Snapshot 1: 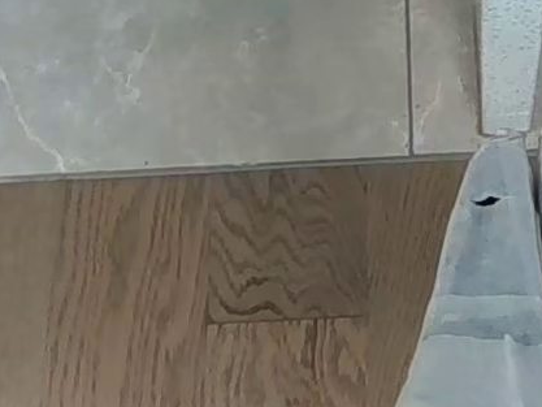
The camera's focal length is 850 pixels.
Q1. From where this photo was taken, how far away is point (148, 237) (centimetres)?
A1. 73.5 centimeters

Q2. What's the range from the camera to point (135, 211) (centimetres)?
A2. 74.6 centimeters

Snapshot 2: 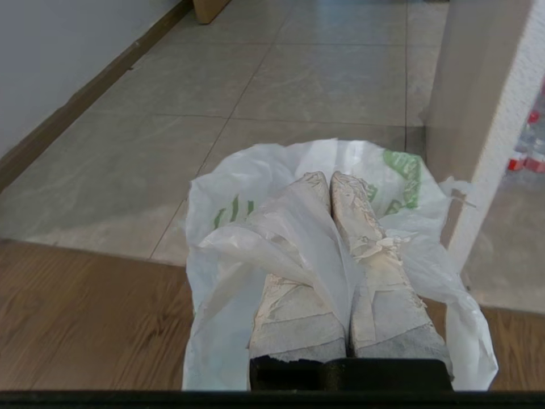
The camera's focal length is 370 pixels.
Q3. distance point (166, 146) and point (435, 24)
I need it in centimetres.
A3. 135.9 centimeters

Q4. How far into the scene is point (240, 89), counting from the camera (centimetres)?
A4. 144.9 centimeters

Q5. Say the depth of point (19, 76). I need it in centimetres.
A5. 121.3 centimeters

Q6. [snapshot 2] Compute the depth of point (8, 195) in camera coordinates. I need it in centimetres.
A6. 116.5 centimeters

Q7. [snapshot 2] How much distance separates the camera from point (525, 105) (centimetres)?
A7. 42.4 centimeters

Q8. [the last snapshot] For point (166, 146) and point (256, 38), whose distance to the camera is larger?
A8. point (256, 38)

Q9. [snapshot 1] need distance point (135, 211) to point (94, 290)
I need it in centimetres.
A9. 7.2 centimeters

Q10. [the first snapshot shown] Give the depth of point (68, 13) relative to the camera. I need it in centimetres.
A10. 82.8 centimeters

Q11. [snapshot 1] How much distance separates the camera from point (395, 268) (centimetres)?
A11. 68.1 centimeters

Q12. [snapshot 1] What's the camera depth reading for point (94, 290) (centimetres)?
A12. 72.9 centimeters

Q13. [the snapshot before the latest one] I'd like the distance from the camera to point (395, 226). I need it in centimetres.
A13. 69.3 centimeters

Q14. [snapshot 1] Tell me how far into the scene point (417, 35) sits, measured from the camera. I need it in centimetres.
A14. 74.6 centimeters

